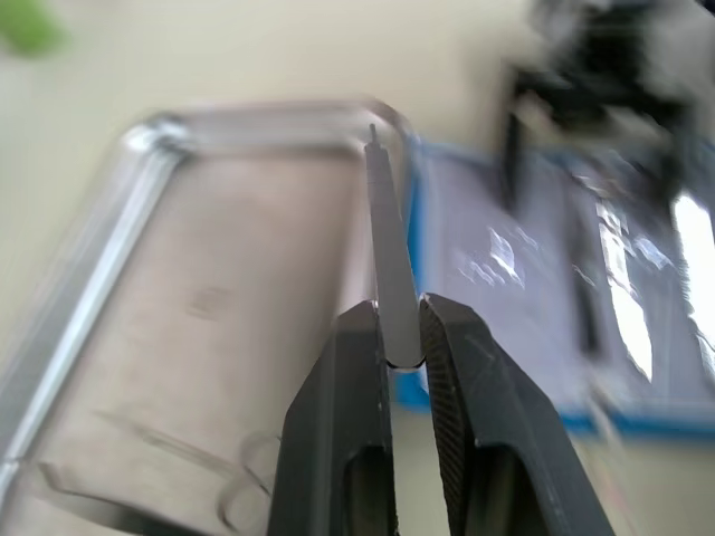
The point at [165, 487] further away than the point at [562, 75]? Return a boolean.
False

What's the distance to the point at [356, 364] from the camera position? Round it.
Around 0.07 metres.

Which of the point at [398, 371] and the point at [397, 159] is the camera farther from?
The point at [397, 159].

